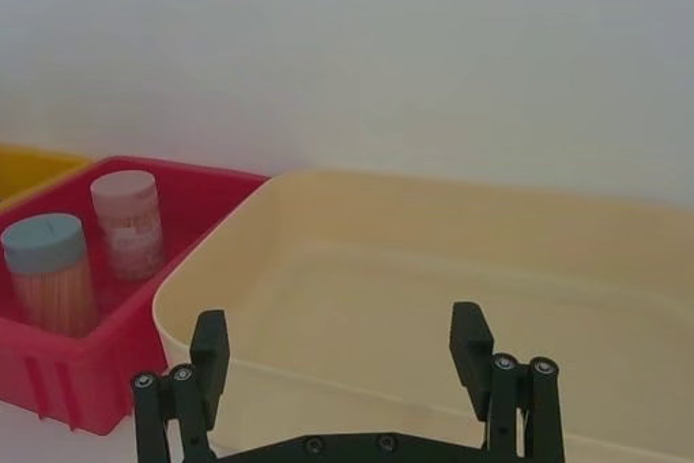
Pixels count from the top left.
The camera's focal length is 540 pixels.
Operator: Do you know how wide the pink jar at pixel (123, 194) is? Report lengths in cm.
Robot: about 4.3cm
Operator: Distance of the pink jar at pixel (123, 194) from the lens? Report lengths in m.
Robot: about 0.406m
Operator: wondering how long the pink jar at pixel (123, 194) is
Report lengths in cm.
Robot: about 8.7cm
